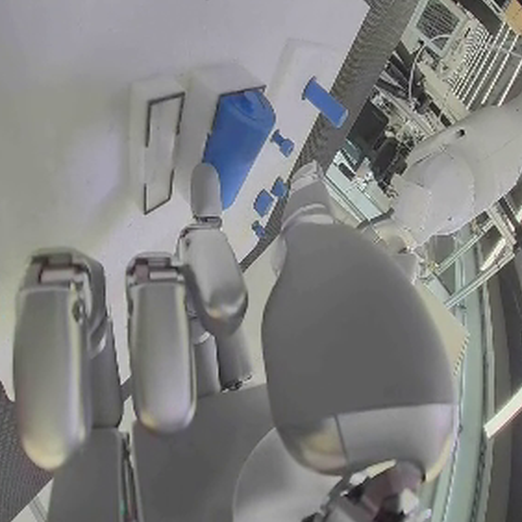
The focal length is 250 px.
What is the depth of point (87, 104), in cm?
7.4
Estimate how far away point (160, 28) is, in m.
0.08
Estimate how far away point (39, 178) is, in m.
0.07
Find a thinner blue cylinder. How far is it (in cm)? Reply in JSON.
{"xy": [315, 93], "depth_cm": 20.5}
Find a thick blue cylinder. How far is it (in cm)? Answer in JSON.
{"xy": [241, 124], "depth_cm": 11.2}
